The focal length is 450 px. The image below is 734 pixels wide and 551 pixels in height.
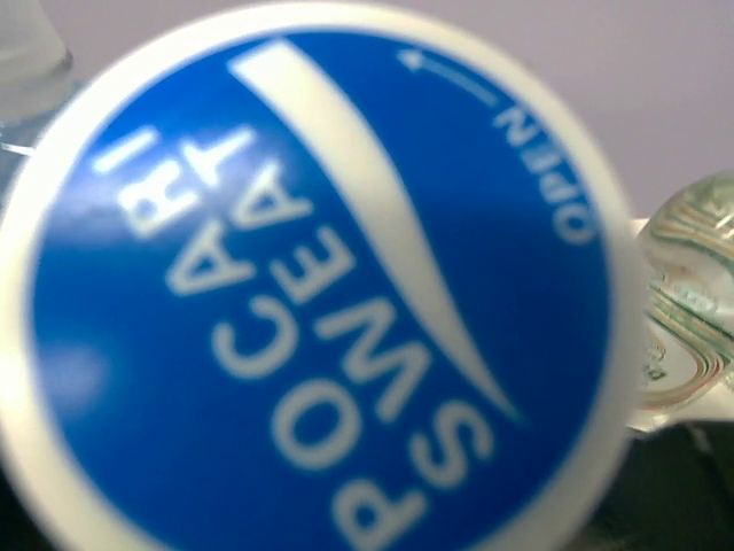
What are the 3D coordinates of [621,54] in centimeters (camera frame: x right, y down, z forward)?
(20.6, -18.0, 35.8)

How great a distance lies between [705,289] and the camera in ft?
0.565

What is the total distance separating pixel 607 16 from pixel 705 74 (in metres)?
0.106

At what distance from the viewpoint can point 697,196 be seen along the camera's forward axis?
0.591 ft

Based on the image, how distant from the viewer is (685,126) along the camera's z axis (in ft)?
1.322

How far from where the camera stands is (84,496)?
0.098ft

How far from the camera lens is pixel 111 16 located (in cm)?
34.0

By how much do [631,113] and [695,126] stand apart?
64 millimetres

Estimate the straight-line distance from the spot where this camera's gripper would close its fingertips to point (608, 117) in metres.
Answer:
0.374

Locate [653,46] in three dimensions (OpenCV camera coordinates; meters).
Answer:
(0.229, -0.184, 0.353)

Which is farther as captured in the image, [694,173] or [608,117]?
[694,173]

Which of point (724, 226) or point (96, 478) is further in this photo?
point (724, 226)

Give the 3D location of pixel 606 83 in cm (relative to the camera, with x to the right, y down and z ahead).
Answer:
(20.4, -16.5, 37.6)

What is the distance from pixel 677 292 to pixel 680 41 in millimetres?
283

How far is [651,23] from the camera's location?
0.340 metres

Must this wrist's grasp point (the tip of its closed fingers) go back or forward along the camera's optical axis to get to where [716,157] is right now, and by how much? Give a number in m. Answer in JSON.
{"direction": "forward", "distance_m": 0.277}

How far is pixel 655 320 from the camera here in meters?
0.192

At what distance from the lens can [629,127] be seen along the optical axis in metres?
0.406

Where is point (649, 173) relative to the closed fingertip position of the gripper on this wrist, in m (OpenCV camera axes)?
(0.289, -0.122, 0.293)

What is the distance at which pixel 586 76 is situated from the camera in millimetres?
372

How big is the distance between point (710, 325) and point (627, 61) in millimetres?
280

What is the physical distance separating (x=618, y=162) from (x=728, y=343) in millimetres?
307

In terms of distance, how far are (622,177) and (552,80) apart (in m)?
0.138

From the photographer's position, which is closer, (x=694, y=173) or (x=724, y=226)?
(x=724, y=226)

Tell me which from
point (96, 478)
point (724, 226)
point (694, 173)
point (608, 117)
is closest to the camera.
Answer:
point (96, 478)

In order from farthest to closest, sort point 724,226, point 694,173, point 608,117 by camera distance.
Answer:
point 694,173 > point 608,117 > point 724,226
